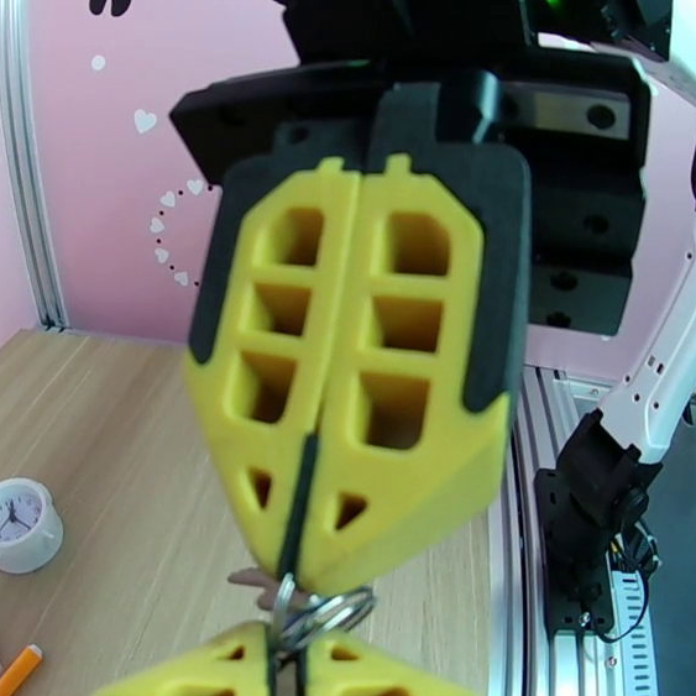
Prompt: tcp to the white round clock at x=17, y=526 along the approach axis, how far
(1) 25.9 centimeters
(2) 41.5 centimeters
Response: (1) 25.9 centimeters

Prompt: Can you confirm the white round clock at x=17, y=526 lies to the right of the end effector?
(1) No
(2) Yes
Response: (1) No

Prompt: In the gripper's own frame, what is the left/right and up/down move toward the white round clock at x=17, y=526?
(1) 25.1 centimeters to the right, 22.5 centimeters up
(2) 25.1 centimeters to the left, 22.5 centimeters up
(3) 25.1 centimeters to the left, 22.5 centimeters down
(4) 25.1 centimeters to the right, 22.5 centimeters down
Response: (3) 25.1 centimeters to the left, 22.5 centimeters down

